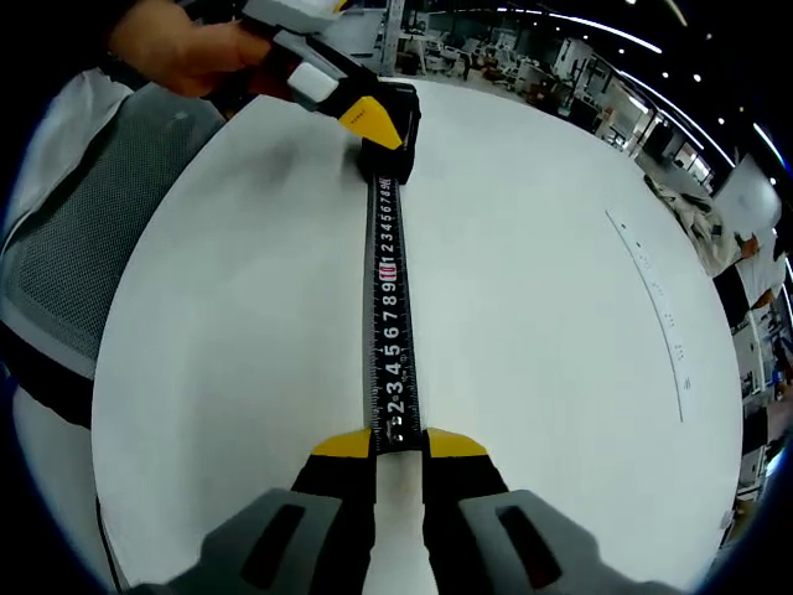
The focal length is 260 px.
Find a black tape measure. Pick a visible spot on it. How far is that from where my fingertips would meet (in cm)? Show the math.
Where the fingertips would meet: pixel (408, 425), depth ≈ 12.5 cm
Black tape measure: pixel (392, 362), depth ≈ 13.0 cm
Ahead = object depth − fingertip depth = 13.0 − 12.5 = 0.5 cm
Right of the fingertips ≈ -0.8 cm
Down from the fingertips ≈ -3.3 cm
Distance = √(ahead² + right² + down²) = √(0.5² + (-0.8)² + (-3.3)²) = 3.4 cm
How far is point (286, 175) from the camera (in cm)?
21.4
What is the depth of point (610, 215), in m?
0.270
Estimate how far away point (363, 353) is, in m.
0.146
